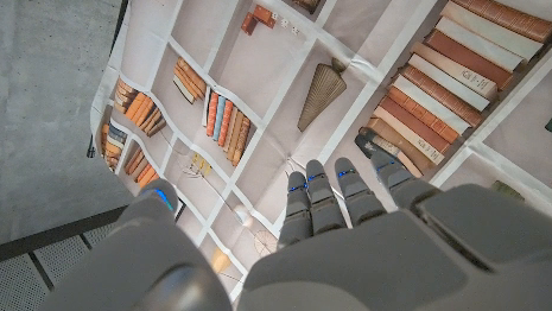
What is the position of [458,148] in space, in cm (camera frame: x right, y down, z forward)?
(26.9, -0.8, 37.9)

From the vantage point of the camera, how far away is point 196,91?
2.109 feet

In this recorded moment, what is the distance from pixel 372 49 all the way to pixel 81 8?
0.961 m

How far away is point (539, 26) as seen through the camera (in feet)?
1.067

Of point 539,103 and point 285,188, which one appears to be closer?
point 539,103

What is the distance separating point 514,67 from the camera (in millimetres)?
339

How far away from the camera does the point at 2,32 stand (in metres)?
0.795

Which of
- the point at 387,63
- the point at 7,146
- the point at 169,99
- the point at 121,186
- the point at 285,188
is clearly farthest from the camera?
the point at 121,186

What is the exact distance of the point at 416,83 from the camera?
0.411 m

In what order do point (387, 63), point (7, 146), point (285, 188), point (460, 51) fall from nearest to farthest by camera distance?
point (460, 51) → point (387, 63) → point (285, 188) → point (7, 146)

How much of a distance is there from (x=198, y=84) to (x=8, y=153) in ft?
2.886

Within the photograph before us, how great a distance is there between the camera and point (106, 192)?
4.827ft

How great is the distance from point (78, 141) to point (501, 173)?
4.686ft

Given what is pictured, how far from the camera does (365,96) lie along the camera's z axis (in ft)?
1.484

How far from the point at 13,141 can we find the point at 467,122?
4.467 ft

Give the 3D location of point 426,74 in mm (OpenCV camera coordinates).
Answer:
(232, -114, 402)

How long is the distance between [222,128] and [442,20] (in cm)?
46.6

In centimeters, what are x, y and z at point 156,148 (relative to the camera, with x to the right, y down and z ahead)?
(-33.7, -1.6, 75.5)

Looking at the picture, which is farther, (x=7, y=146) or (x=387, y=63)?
(x=7, y=146)

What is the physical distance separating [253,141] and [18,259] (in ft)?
4.317

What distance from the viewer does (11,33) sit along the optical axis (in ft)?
2.655

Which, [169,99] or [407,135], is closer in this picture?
[407,135]

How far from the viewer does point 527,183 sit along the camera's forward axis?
350 millimetres
